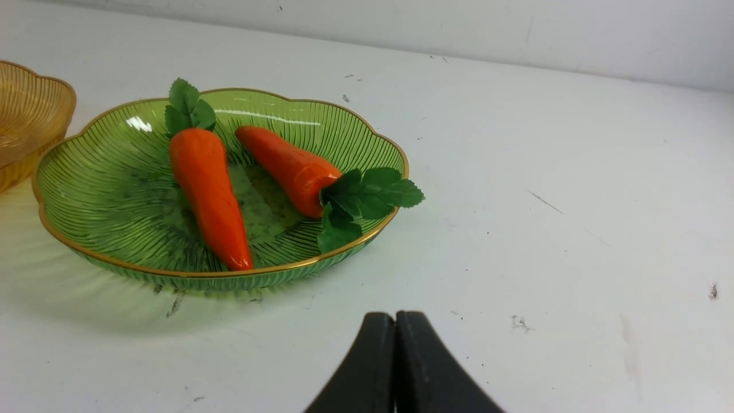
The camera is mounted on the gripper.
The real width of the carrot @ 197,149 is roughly 1.5 in.
